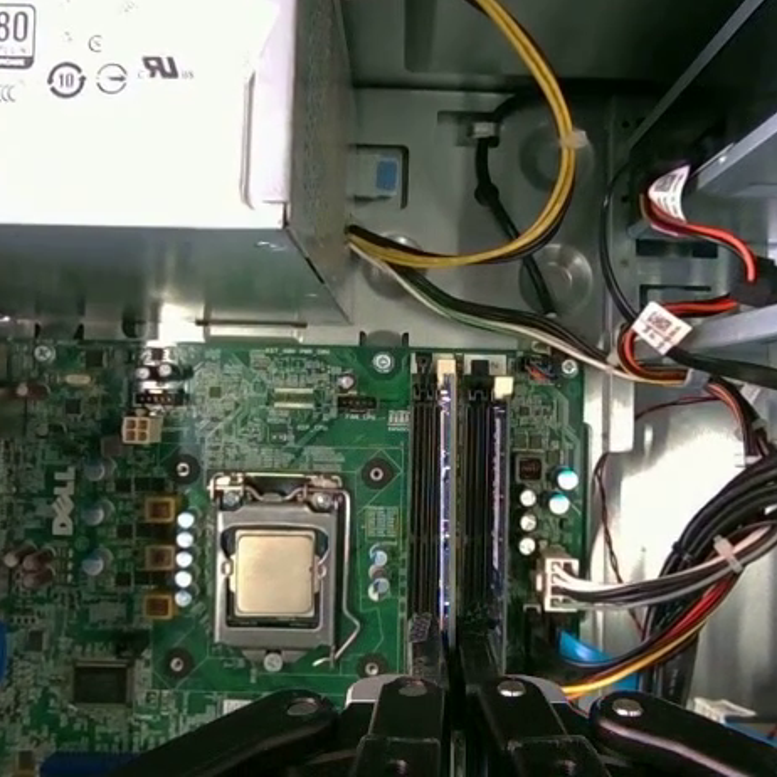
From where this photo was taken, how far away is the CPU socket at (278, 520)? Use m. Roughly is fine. 0.25
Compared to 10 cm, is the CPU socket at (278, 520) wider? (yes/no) No.
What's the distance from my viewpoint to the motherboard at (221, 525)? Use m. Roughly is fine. 0.25
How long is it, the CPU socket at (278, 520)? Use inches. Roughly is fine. 3
